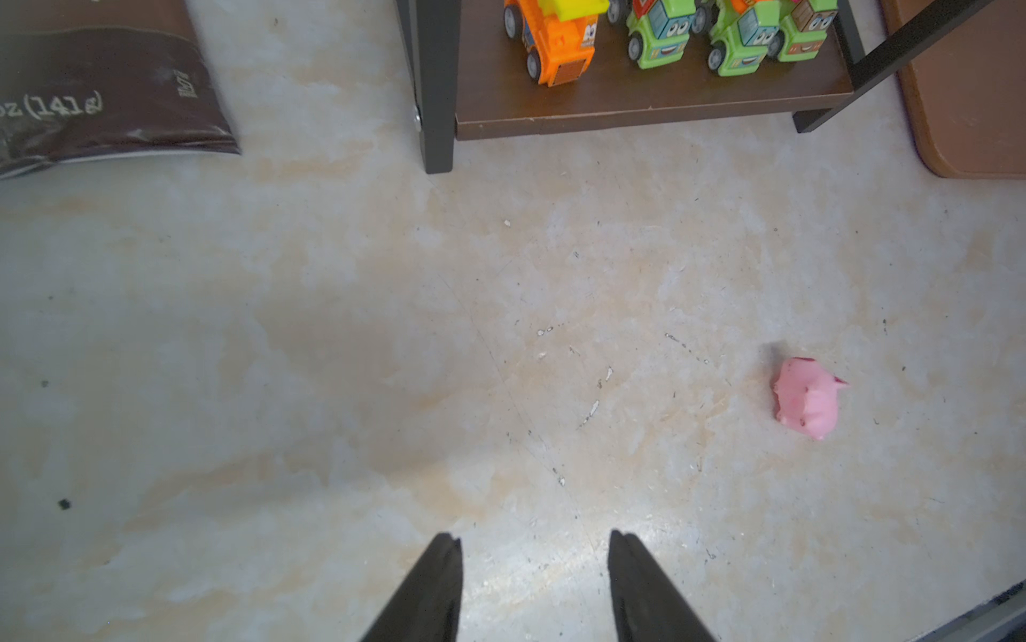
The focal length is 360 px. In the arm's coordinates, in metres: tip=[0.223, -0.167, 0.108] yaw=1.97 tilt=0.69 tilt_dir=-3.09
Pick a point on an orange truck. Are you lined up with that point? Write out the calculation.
Orange truck: pixel (553, 25)
Where the gripper would land if it went straight down: (473, 472)
Gap right in the image ≈ 0.023 m
Gap up in the image ≈ 0.186 m
Image right, in the arm's axes = (cos(yaw), sin(yaw)) = (cos(1.97), sin(1.97)) = (-0.389, 0.921)
Image up, in the arm's axes = (-sin(yaw), cos(yaw)) = (-0.921, -0.389)
Move = gap right * image right + gap up * image up = 0.023 * (-0.389, 0.921) + 0.186 * (-0.921, -0.389) = (-0.180, -0.051) m
Target = tip + move = (0.223, -0.167) + (-0.180, -0.051) = (0.043, -0.218) m
Distance to move = sqrt((-0.180)^2 + (-0.051)^2) = 0.187 m
Lined up (within 0.02 m)? 0.187 >= 0.02, so no
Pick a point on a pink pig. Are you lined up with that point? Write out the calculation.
Pink pig: pixel (807, 386)
Where the gripper would land if it went straight down: (473, 472)
Gap right in the image ≈ 0.196 m
Gap up in the image ≈ 0.041 m
Image right, in the arm's axes = (cos(yaw), sin(yaw)) = (cos(1.97), sin(1.97)) = (-0.389, 0.921)
Image up, in the arm's axes = (-sin(yaw), cos(yaw)) = (-0.921, -0.389)
Move = gap right * image right + gap up * image up = 0.196 * (-0.389, 0.921) + 0.041 * (-0.921, -0.389) = (-0.114, 0.165) m
Target = tip + move = (0.223, -0.167) + (-0.114, 0.165) = (0.109, -0.002) m
Distance to move = sqrt((-0.114)^2 + 0.165^2) = 0.201 m
Lined up (within 0.02 m)? 0.201 >= 0.02, so no
